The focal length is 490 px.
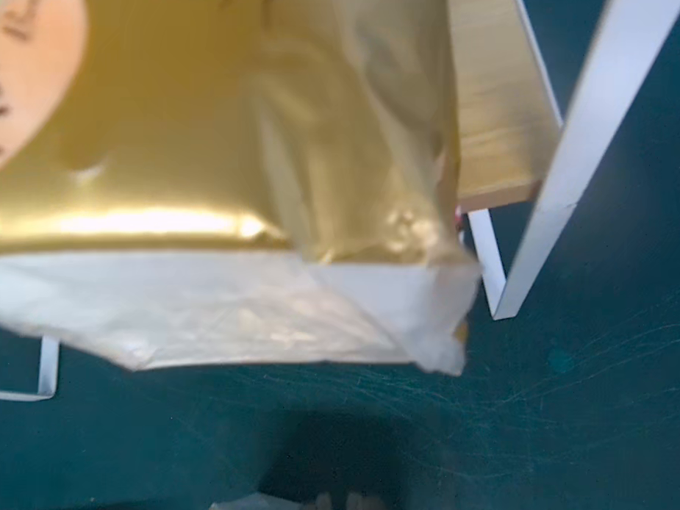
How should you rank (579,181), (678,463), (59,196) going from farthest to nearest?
(678,463) > (579,181) > (59,196)

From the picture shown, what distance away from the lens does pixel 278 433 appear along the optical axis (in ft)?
0.922

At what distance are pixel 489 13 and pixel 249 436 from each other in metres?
0.233

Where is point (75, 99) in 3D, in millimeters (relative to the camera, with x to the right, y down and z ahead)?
(-33, -18, 60)

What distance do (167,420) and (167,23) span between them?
273 millimetres

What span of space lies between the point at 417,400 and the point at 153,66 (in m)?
0.246

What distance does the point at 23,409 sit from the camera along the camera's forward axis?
308 mm

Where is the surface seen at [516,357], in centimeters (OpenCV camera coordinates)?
(9.8, 5.3, 27.6)

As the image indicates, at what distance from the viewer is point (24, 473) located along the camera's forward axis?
294 mm

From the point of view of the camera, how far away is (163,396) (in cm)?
29.9

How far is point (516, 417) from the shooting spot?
0.266 metres

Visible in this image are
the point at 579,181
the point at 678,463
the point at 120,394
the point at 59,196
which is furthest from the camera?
the point at 120,394

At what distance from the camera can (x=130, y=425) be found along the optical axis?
0.295 meters

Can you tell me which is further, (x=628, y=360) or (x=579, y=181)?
(x=628, y=360)

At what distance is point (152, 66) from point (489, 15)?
125mm

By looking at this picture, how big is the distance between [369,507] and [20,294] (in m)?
0.066

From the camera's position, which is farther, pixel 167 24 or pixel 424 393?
pixel 424 393

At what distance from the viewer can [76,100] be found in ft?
0.197

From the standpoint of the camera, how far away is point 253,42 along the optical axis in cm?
6.1

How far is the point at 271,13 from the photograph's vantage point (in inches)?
2.45

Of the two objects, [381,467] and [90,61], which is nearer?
[90,61]

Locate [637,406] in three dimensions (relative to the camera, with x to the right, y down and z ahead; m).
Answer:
(0.154, 0.073, 0.259)

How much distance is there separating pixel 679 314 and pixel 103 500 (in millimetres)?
337
